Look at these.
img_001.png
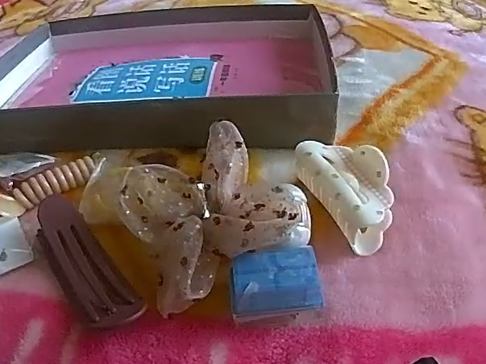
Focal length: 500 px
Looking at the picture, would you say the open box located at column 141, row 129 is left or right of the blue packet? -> left
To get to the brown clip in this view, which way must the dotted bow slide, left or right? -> left
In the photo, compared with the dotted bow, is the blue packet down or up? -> down
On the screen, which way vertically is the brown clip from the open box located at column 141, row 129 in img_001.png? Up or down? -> down
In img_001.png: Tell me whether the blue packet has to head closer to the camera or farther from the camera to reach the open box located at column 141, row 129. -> farther
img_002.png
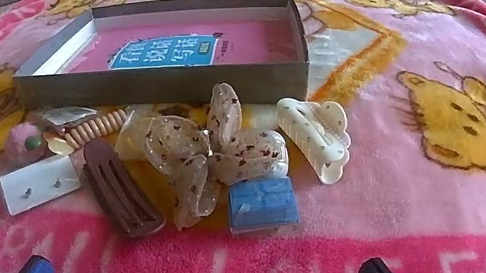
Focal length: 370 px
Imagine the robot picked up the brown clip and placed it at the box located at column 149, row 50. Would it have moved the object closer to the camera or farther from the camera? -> farther
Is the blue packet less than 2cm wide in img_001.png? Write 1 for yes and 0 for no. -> 0
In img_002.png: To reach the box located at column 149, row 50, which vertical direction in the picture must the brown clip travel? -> up
